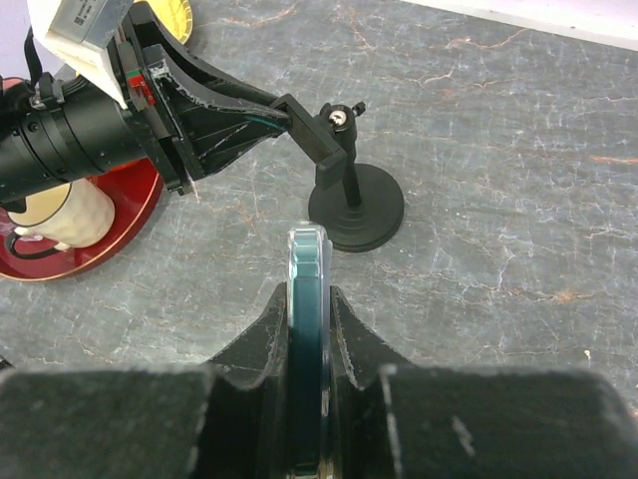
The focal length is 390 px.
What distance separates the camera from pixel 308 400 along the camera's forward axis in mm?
99

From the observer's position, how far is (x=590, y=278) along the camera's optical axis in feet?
1.29

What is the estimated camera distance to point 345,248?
44.6 cm

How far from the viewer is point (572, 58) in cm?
48.7

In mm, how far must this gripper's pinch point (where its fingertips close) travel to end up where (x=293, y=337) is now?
50

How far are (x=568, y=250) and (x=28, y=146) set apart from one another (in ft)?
1.55

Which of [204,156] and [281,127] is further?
[281,127]

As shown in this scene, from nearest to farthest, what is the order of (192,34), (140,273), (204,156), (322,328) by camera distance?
(322,328)
(204,156)
(140,273)
(192,34)

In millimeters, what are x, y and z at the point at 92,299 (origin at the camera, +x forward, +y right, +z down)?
(493, -287, 76)

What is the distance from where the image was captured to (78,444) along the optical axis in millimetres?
31

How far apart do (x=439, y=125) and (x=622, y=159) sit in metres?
0.20

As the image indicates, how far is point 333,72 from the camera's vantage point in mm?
552

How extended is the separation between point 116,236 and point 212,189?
0.463 ft

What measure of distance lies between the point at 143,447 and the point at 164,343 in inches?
18.33

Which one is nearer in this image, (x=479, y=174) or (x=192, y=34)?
(x=479, y=174)

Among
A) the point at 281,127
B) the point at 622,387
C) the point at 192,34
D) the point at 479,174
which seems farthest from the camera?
the point at 192,34

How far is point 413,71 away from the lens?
52.6 centimetres

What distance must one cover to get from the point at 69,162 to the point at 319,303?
210mm

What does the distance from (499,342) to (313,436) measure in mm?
347

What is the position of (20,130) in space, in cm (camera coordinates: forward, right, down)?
(22.0, -16.9, -6.3)

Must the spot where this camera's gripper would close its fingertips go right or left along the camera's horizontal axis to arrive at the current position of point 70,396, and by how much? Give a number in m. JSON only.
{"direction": "left", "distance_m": 0.019}

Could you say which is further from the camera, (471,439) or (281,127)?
(281,127)

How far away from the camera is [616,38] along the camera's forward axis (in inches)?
19.27

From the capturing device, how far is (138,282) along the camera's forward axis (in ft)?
1.60

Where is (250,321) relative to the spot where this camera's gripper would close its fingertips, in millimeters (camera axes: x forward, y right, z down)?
(294, -74, 72)

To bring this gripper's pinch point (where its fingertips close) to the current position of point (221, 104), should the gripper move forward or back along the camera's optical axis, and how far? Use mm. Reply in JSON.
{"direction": "forward", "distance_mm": 101}

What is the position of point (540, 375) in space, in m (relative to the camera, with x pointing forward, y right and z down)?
(0.034, 0.020, 0.012)
